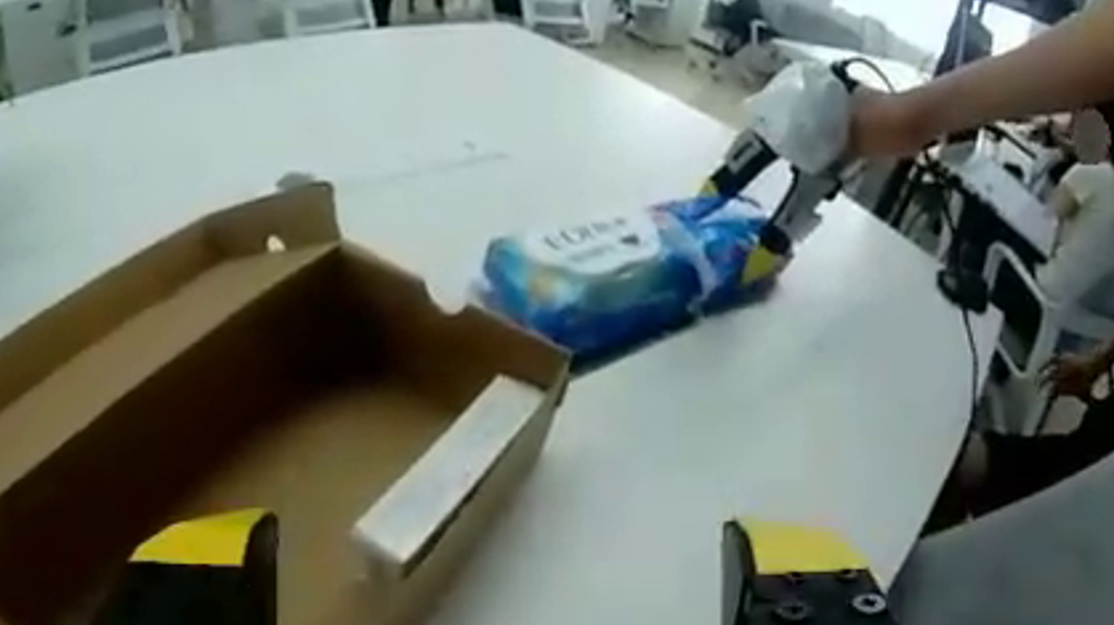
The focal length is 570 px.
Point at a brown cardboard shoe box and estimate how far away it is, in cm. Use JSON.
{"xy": [253, 363], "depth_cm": 29.2}
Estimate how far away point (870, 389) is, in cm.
40.0
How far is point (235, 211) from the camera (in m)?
0.39
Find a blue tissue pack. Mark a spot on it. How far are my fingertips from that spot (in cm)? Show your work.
Where the fingertips would meet: at (475, 504), depth ≈ 12.4 cm
Blue tissue pack: at (607, 283), depth ≈ 36.9 cm
Forward = object depth − fingertip depth = 36.9 − 12.4 = 24.5 cm
Right of the fingertips ≈ 8.3 cm
Down from the fingertips ≈ -5.3 cm
Distance = √(forward² + right² + down²) = √(24.5² + 8.3² + (-5.3)²) = 26.4 cm
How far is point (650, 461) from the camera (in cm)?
33.2
